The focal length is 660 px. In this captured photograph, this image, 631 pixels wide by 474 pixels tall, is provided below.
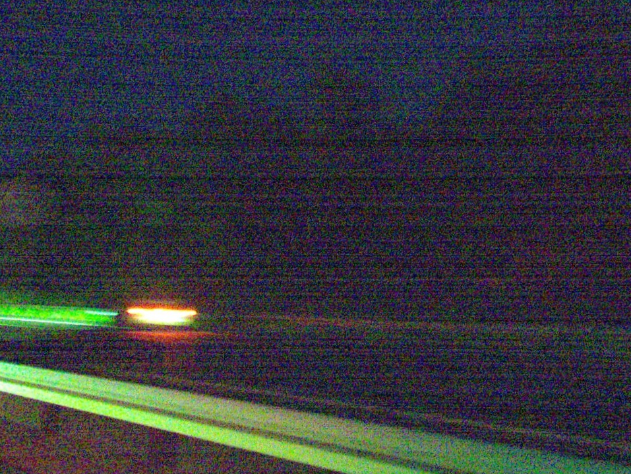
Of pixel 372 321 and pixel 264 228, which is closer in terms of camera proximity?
pixel 372 321

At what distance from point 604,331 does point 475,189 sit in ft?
32.8

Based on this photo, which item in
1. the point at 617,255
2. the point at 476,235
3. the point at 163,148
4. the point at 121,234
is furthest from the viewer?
the point at 121,234

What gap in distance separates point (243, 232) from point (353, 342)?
18051mm

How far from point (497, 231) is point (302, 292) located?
12391 mm

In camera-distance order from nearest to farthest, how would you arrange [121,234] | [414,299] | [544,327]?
[544,327] → [414,299] → [121,234]

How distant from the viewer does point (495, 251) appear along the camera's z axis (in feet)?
93.5

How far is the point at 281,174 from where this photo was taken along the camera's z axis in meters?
40.8

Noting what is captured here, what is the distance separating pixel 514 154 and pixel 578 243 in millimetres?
5374

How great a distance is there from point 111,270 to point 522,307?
33.9m

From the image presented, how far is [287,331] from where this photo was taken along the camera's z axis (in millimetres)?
30797

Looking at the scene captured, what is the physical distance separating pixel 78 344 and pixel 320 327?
20331 millimetres

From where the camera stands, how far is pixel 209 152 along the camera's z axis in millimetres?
42441

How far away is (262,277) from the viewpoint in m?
39.4

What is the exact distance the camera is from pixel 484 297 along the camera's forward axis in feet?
94.9

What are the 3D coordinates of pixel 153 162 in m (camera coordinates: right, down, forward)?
(-11.14, -4.97, 46.49)

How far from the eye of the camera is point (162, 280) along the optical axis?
152 ft

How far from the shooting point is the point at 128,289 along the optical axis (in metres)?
50.6

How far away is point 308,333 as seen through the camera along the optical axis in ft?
97.8

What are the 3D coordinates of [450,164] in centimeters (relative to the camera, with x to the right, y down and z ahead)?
(600, -311, 2920)

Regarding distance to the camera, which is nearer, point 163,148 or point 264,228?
point 264,228

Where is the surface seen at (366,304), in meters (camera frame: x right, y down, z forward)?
(2.74, 3.42, 34.31)
